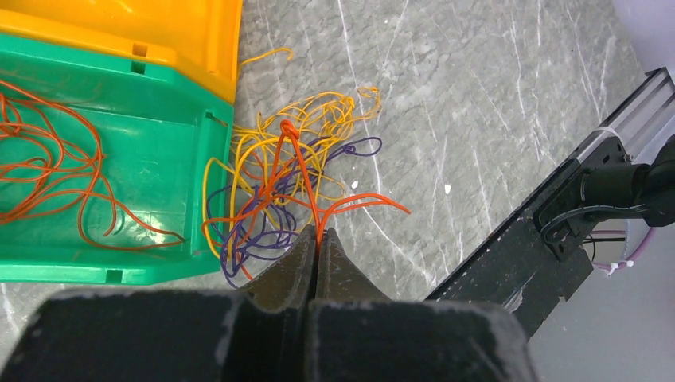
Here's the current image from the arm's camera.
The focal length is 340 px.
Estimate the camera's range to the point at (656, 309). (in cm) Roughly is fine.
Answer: 48 cm
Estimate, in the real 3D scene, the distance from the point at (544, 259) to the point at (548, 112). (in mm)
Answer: 184 mm
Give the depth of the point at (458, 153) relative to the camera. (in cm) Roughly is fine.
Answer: 37 cm
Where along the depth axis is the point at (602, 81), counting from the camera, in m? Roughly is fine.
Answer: 0.48 m
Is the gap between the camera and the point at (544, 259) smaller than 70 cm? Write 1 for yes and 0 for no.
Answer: 1
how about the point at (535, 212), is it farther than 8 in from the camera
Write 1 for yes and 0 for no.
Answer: 1
